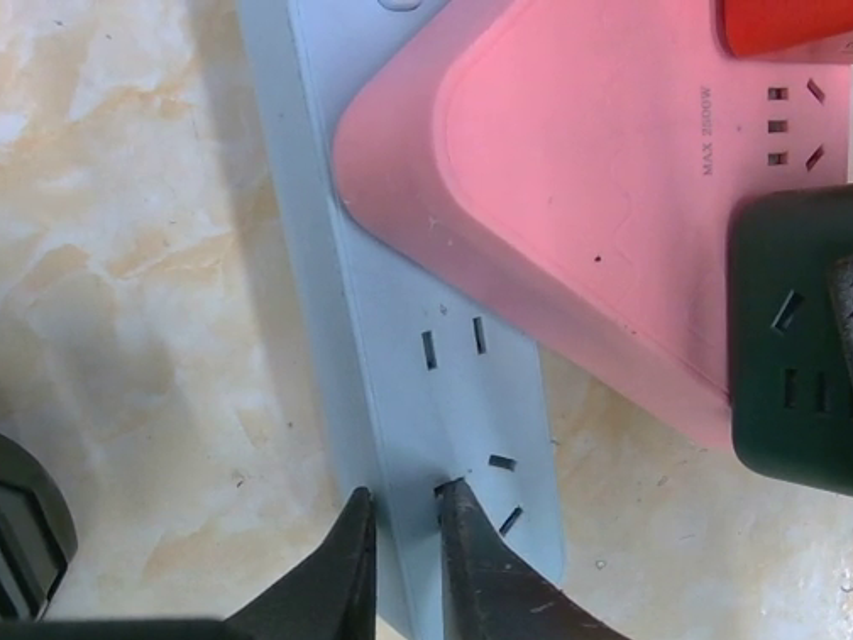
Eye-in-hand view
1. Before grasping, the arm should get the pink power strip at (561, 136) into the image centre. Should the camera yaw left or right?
right
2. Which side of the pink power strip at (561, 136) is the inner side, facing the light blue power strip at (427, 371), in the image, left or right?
left
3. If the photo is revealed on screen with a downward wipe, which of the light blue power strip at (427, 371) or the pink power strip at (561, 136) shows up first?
the pink power strip
